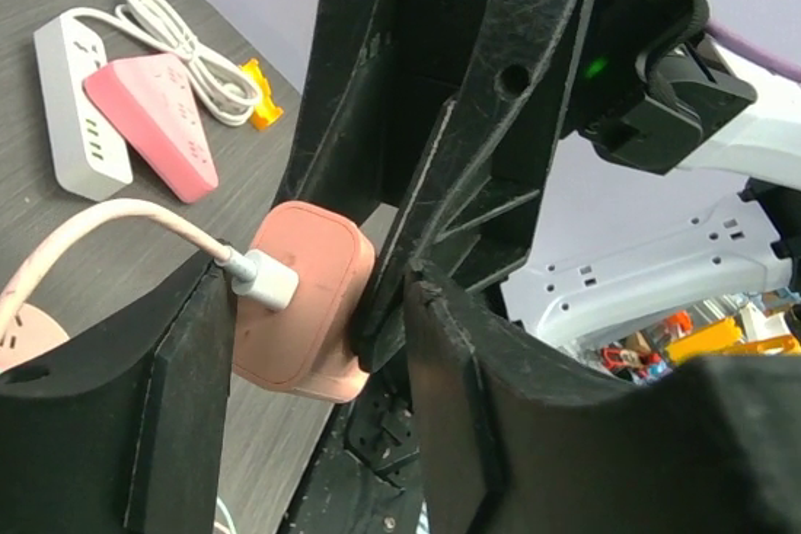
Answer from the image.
What's the end-to-end length of the pink triangular socket block at column 140, row 92?
A) 3.5 inches
B) 4.9 inches
B
Please give distance of the white power strip at column 92, row 166 from the pink triangular socket block at column 140, row 92.
A) 1.0 inches
B) 3.3 inches
C) 1.8 inches
D) 0.5 inches
B
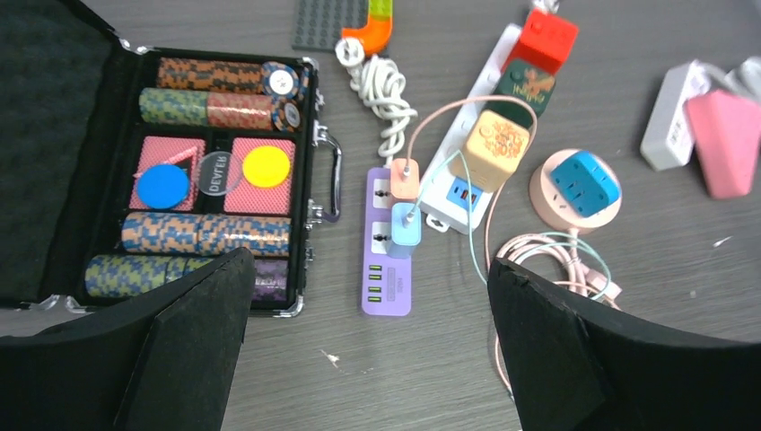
Please give distance of the purple power strip at column 387, row 273 from the blue plug at column 590, row 190.
A) 9.0 inches
B) 5.0 inches
A
